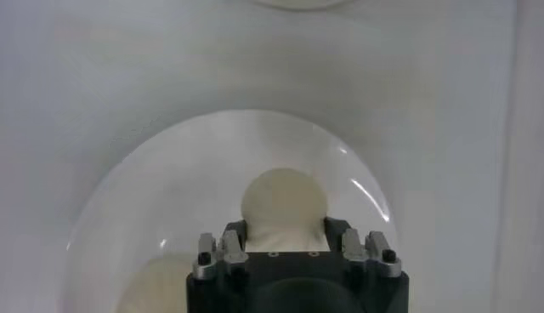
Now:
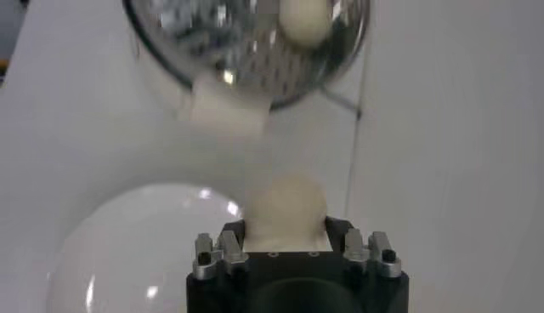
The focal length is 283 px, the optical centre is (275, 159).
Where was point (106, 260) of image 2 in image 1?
[153, 243]
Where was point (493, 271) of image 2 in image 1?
out of view
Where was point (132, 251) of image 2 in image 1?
[188, 227]
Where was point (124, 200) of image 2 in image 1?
[163, 148]
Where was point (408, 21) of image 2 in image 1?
out of view
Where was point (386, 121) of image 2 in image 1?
out of view
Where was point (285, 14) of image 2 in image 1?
out of view
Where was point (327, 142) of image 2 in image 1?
[468, 33]
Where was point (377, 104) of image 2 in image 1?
out of view
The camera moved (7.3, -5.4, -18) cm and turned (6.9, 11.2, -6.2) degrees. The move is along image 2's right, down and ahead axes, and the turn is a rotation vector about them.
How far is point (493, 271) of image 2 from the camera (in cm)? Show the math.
Same point in image 1: out of view, so can't triangulate
Depth ~ 33.8 cm
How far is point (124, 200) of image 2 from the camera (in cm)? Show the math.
Same point in image 1: (163, 148)
Lens distortion: small
Without the rotation = (163, 148) rotated by (-6.9, -11.2, 6.2) degrees = (93, 166)
Shift in y = 166 - 200 = -34 px
Pixels from centre = 166 - 159 = 7 px
Depth = (focal length * move down - pixels from centre * move ahead) / shift = (283 * (-5.4) - 7 * (-18)) / (-34) = (-1528.2 - (-126)) / (-34) = -1402.2 / (-34) = 41.2 cm
